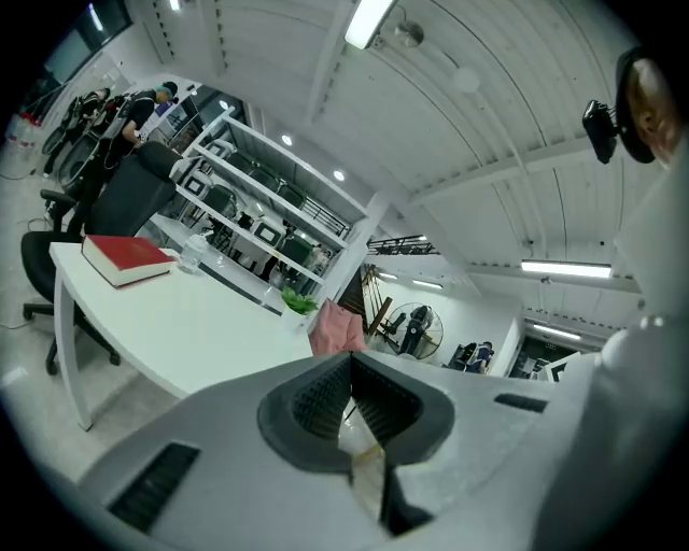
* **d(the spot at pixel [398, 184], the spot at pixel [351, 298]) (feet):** 11
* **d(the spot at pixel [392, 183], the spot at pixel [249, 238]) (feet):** 7
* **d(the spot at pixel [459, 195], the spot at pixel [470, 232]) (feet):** 3
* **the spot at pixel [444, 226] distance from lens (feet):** 8
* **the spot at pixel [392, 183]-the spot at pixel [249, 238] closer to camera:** spot at pixel [249, 238]
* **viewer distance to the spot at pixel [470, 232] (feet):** 7
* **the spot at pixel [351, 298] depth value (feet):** 16
